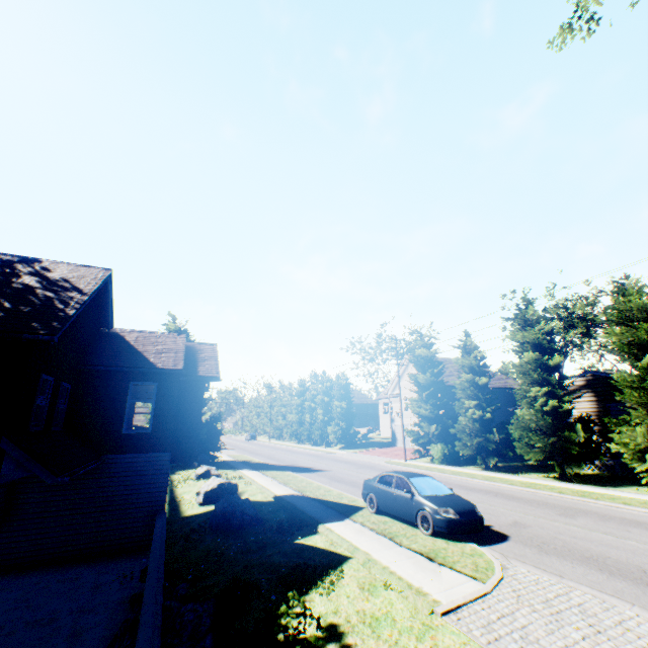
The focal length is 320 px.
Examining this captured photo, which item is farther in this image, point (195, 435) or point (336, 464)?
point (336, 464)

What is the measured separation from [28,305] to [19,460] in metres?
4.61

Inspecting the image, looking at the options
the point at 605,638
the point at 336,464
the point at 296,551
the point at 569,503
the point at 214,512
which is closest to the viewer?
the point at 605,638

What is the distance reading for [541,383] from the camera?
21.1m

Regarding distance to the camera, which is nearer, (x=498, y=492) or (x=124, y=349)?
(x=124, y=349)

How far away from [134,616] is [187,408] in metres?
8.77

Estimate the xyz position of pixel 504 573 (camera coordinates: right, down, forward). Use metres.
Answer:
(4.33, 5.98, 7.76)

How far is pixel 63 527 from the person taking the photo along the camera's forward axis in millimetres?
11633

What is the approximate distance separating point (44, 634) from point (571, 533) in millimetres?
14834

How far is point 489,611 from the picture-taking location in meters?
6.25

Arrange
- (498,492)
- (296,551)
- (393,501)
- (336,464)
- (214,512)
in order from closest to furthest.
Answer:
(296,551) → (393,501) → (214,512) → (498,492) → (336,464)

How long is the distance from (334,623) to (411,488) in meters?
6.10

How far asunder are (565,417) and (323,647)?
2102 centimetres

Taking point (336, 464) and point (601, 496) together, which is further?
point (336, 464)

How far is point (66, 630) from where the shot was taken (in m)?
7.61

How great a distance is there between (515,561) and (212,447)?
27847 mm

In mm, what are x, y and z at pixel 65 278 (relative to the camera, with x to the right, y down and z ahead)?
(-9899, -1724, 12398)

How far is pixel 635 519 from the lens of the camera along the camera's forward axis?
11.9 metres

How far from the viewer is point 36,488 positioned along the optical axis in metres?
11.6

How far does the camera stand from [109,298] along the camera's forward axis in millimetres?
15055

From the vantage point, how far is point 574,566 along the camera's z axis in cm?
812

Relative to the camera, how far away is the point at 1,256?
42.2ft

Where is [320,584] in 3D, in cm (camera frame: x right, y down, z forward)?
(-8, 597, 742)
